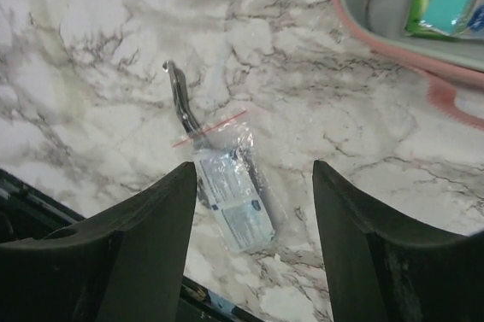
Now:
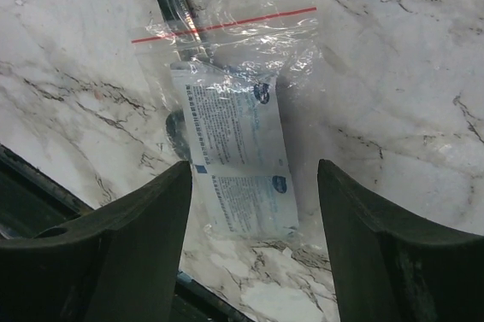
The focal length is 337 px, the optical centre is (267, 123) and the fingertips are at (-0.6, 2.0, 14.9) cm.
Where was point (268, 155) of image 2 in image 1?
[245, 188]
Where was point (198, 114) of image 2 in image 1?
[207, 174]
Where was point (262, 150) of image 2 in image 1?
[241, 187]
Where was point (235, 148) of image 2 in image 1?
[228, 188]
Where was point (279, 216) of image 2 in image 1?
[262, 228]
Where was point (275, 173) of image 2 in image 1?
[252, 199]
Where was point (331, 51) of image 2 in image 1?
[262, 128]
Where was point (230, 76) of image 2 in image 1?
[218, 151]
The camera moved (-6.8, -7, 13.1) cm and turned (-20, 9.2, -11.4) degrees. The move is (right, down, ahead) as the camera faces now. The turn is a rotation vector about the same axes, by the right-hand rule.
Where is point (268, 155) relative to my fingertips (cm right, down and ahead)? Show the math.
In image 1: (245, 188)
Lens distortion: small
Without the rotation = (245, 188) rotated by (20, -9.2, 11.4) degrees = (189, 58)
Disparity in y = 58 - 155 = -97 px
Pixels from centre = 58 - 123 = -65 px
Depth = (focal length * move down - pixels from centre * move ahead) / disparity = (337 * (-7) - (-65) * 13.1) / (-97) = (-2359 - (-851.5)) / (-97) = -1507.5 / (-97) = 15.5 cm
Right of the camera = (x - centre x) * depth / focal length = (268 - 267) * 15.5 / 337 = 0.0 cm
Down from the camera = (y - centre y) * depth / focal length = (155 - 123) * 15.5 / 337 = 1.5 cm
From the fingertips = (right, down, depth) - fingertips = (0.0, 1.5, 15.5) - (-0.6, 2.0, 14.9) = (0.6, -0.5, 0.6) cm
Between the fingers? maybe
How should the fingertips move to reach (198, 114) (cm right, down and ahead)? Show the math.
In image 1: (207, 174)
Lens distortion: small
Without the rotation = (207, 174) rotated by (20, -9.2, 11.4) degrees = (150, 36)
Disparity in y = 36 - 114 = -78 px
Pixels from centre = 36 - 123 = -87 px
Depth = (focal length * move down - pixels from centre * move ahead) / disparity = (337 * (-7) - (-87) * 13.1) / (-78) = (-2359 - (-1139.7)) / (-78) = -1219.3 / (-78) = 15.6 cm
Right of the camera = (x - centre x) * depth / focal length = (198 - 267) * 15.6 / 337 = -3.2 cm
Down from the camera = (y - centre y) * depth / focal length = (114 - 123) * 15.6 / 337 = -0.4 cm
From the fingertips = (right, down, depth) - fingertips = (-3.2, -0.4, 15.6) - (-0.6, 2.0, 14.9) = (-2.6, -2.4, 0.7) cm
Between the fingers? no
